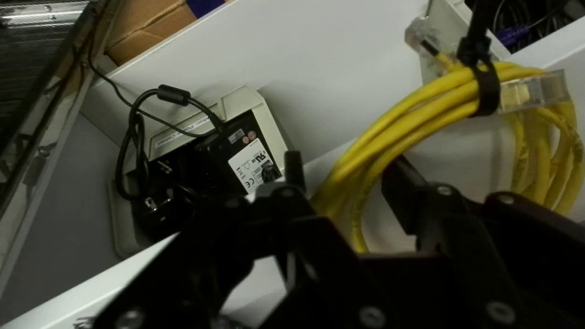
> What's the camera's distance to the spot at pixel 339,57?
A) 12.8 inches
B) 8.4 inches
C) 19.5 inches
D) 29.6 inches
C
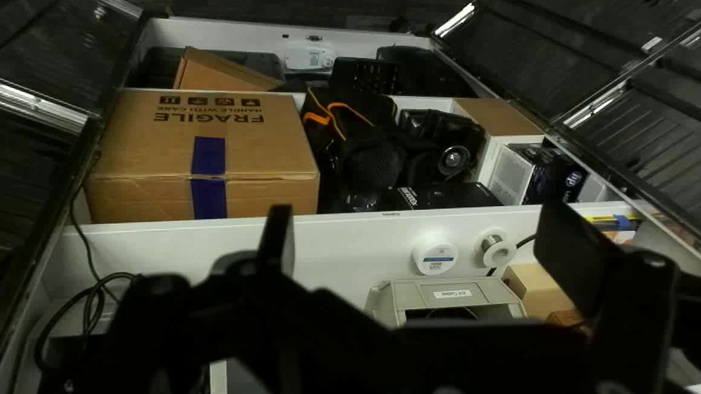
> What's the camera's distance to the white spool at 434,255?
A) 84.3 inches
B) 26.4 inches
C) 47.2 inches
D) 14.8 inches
B
